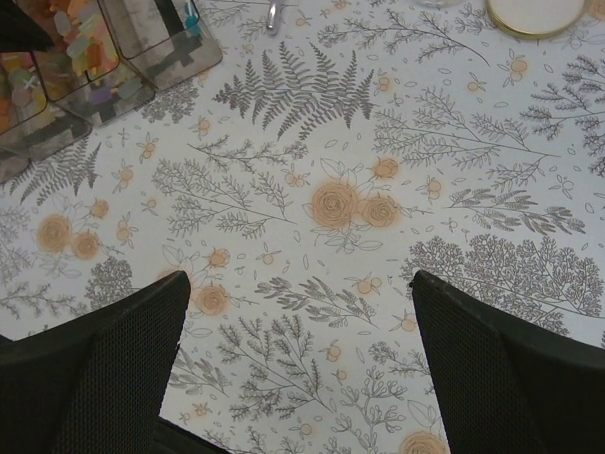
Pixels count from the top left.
Now determine: pixel x=549, y=252 or pixel x=285, y=10, which is farther from the camera?
Answer:
Pixel x=285, y=10.
Pixel x=295, y=149 — depth?
Answer:
36.8 centimeters.
From where this photo was taken, how far away is pixel x=51, y=197?
Answer:
40.9 centimeters.
What's the front-to-back distance from pixel x=118, y=361 to pixel x=71, y=147, relative to the camera?
Answer:
32.1 centimeters.
Distance from pixel x=295, y=149 to pixel x=51, y=197?
Answer:
26.3 centimeters.
